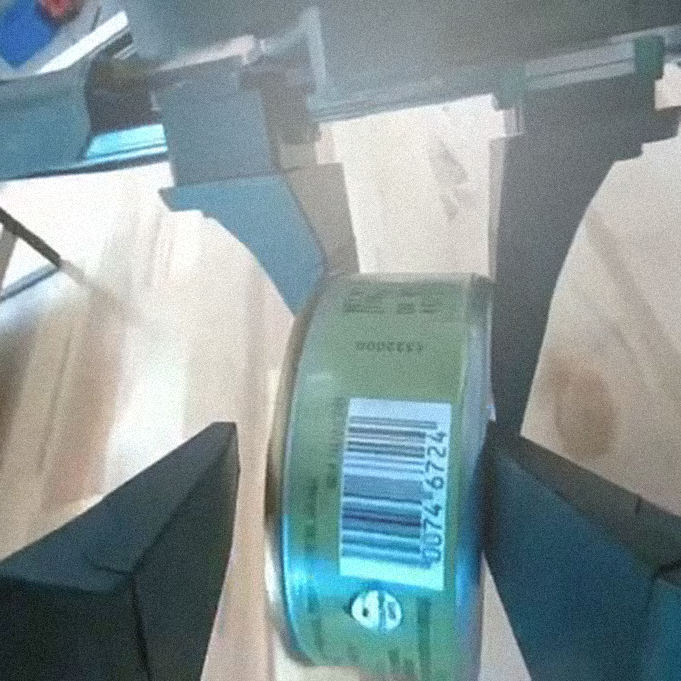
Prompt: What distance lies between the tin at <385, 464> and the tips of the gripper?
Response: Approx. 2.0 centimetres.

